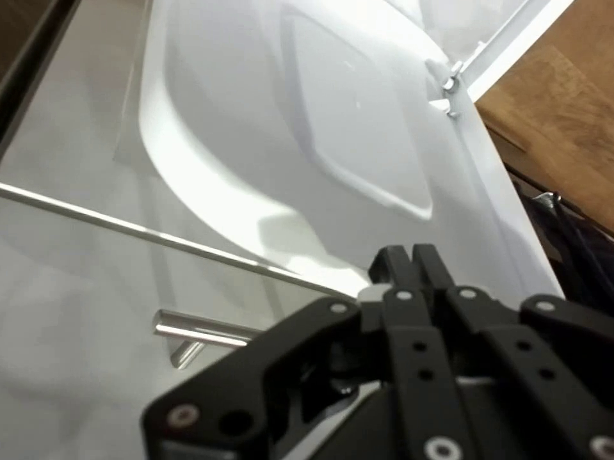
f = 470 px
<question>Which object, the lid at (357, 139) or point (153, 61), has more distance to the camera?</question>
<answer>The lid at (357, 139) is more distant.</answer>
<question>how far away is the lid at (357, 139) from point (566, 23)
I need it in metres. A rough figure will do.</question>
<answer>approx 0.97 metres</answer>
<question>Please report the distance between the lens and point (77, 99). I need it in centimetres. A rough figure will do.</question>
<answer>Looks like 34 centimetres.</answer>
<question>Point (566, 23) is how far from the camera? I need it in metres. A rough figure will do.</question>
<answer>Depth: 1.00 metres.</answer>
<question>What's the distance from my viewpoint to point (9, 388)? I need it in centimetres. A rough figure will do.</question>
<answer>19 centimetres or so.</answer>
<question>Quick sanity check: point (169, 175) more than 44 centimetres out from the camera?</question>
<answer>no</answer>
